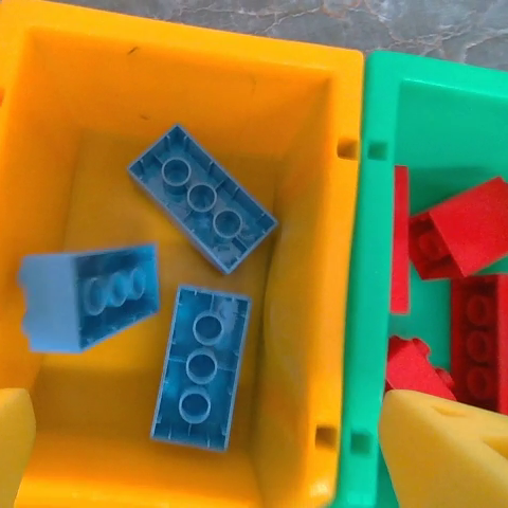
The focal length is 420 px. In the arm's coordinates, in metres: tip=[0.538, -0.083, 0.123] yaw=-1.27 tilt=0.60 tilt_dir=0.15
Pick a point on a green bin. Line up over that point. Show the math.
Green bin: pixel (377, 243)
Spot straight below the gripper: (188, 367)
Offset right in the image: about 0.057 m
Offset up in the image: about 0.042 m
Image right, in the arm's axes = (cos(yaw), sin(yaw)) = (cos(-1.27), sin(-1.27)) = (0.296, -0.955)
Image up, in the arm's axes = (-sin(yaw), cos(yaw)) = (0.955, 0.296)
Move = offset right * image right + offset up * image up = 0.057 * (0.296, -0.955) + 0.042 * (0.955, 0.296) = (0.057, -0.042) m
Goal = tip + move = (0.538, -0.083) + (0.057, -0.042) = (0.595, -0.125) m
Distance to move = sqrt(0.057^2 + (-0.042)^2) = 0.071 m
Lined up already (within 0.02 m)? 0.071 >= 0.02, so no
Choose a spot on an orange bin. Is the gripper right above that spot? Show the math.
Orange bin: pixel (311, 265)
Spot straight below the gripper: (188, 367)
Offset right in the image: about 0.038 m
Offset up in the image: about 0.037 m
Image right, in the arm's axes = (cos(yaw), sin(yaw)) = (cos(-1.27), sin(-1.27)) = (0.296, -0.955)
Image up, in the arm's axes = (-sin(yaw), cos(yaw)) = (0.955, 0.296)
Move = offset right * image right + offset up * image up = 0.038 * (0.296, -0.955) + 0.037 * (0.955, 0.296) = (0.047, -0.025) m
Goal = tip + move = (0.538, -0.083) + (0.047, -0.025) = (0.585, -0.108) m
Distance to move = sqrt(0.047^2 + (-0.025)^2) = 0.053 m
Lined up (within 0.02 m)? 0.053 >= 0.02, so no
